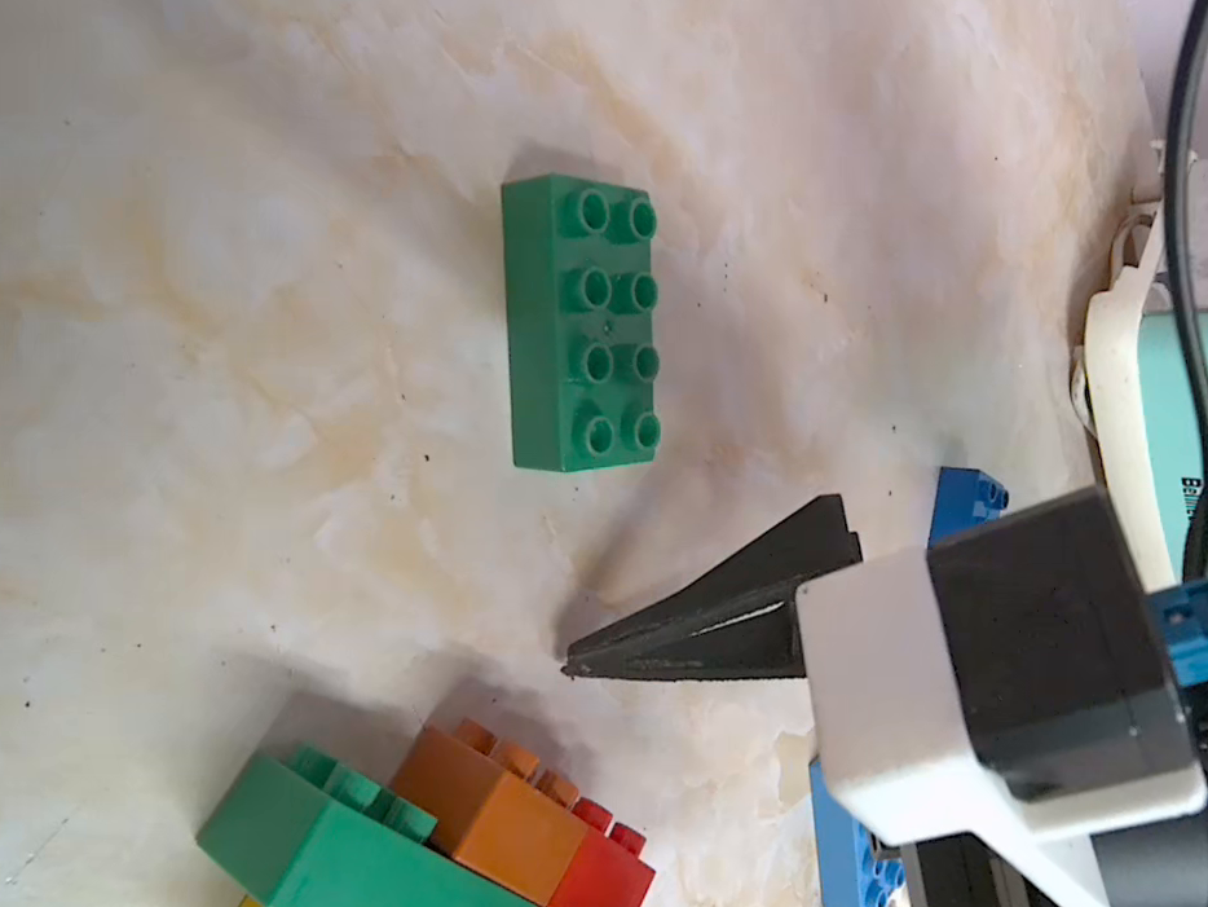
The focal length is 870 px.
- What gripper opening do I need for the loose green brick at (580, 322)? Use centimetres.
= 3.6
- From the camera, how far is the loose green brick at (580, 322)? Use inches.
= 7.9
